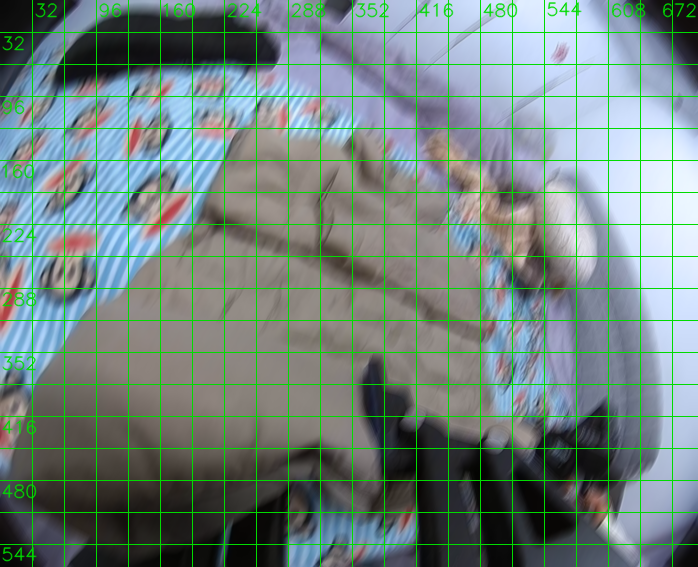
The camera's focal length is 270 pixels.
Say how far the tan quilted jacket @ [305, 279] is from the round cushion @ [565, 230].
82.7 cm
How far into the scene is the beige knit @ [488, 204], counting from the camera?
71.5 cm
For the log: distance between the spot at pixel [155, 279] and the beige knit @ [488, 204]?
83.6 cm
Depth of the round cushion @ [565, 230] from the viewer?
63.4 cm
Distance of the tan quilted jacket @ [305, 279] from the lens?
28.8 cm
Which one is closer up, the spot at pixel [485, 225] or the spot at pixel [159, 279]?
The spot at pixel [159, 279]
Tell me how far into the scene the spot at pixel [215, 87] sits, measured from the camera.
31.4 cm
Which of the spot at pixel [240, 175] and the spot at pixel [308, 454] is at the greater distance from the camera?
The spot at pixel [240, 175]
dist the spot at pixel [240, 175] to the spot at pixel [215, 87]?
25.4 cm
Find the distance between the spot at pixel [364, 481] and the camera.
6.7 cm
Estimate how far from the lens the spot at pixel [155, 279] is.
18.6 cm
